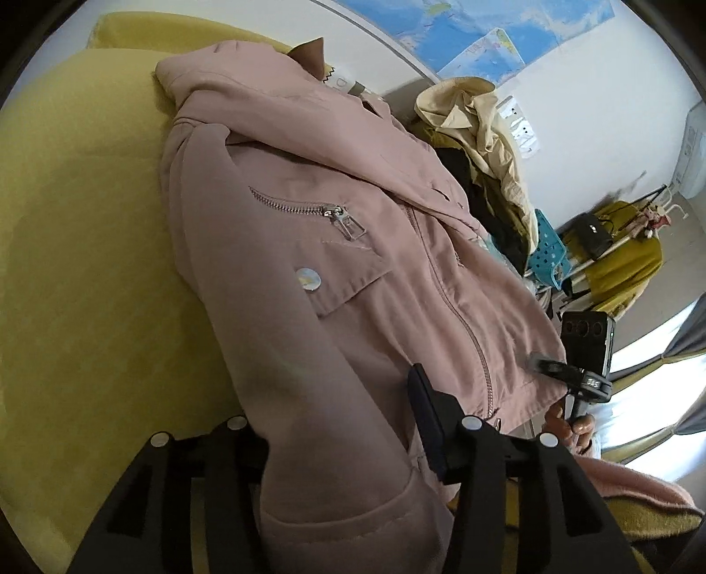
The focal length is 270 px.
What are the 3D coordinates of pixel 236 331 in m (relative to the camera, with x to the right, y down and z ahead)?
(-0.041, 0.010, 0.089)

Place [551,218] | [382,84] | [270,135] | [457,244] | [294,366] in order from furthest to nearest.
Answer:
[551,218], [382,84], [457,244], [270,135], [294,366]

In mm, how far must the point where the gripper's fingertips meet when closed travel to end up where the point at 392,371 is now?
22

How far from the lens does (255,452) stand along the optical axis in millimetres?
73

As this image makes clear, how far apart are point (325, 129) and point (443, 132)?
1.108 ft

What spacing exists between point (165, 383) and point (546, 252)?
3.611ft

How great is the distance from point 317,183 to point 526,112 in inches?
25.18

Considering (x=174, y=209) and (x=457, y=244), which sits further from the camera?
(x=457, y=244)

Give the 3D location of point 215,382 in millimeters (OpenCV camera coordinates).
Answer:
(-62, 36, 108)

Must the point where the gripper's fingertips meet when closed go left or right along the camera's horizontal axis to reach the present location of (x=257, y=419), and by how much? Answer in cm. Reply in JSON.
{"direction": "left", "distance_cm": 3.1}

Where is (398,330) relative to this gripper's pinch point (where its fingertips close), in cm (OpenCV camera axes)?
(2.6, -1.9, 2.2)

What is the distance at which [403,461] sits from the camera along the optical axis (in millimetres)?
79

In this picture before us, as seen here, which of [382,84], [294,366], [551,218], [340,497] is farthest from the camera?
[551,218]

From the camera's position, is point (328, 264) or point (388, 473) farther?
point (328, 264)

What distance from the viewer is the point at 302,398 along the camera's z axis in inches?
3.15

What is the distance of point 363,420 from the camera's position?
0.275ft

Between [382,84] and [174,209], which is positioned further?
[382,84]

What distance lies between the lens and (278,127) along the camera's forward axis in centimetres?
15.3

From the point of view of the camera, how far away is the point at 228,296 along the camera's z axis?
9.2cm

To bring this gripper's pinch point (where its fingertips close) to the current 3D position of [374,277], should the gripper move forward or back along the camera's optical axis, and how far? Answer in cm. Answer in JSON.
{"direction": "forward", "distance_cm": 3.4}

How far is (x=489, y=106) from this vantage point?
0.330 metres

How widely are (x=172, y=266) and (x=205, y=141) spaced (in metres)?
0.069

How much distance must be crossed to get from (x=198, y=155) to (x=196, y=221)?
43 mm

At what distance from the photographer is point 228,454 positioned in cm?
6.4

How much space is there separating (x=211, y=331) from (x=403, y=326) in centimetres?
10.4

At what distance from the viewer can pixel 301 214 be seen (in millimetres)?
162

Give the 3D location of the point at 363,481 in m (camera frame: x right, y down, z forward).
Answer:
(0.003, 0.052, 0.067)
